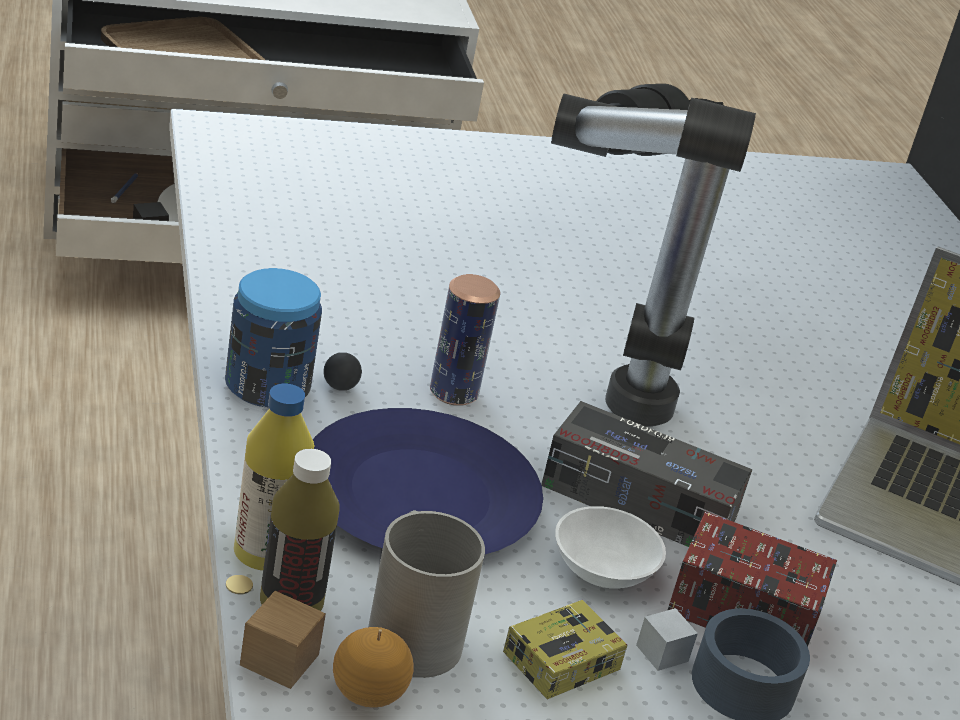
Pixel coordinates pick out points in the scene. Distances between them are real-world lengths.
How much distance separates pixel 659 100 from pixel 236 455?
2.209 feet

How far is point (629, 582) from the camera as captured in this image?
1.504m

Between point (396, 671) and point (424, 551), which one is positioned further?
point (424, 551)

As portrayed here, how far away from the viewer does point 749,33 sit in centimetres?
461.4

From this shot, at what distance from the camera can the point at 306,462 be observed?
136.1 cm

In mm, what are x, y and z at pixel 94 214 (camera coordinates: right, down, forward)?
(-680, -257, 2931)

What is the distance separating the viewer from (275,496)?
4.548 feet

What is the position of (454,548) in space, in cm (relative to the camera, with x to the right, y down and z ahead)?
(-2.2, 16.0, 141.4)

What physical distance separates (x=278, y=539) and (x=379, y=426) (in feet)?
0.978

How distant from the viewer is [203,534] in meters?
2.438

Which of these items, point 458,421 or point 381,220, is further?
point 381,220

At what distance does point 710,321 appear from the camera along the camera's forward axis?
1.985 meters

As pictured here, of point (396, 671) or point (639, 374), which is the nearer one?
point (396, 671)

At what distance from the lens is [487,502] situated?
160.5 cm

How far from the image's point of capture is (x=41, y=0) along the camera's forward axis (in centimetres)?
395.1

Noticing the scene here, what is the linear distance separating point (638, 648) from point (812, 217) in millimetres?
971

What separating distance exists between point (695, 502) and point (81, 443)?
1.282 m
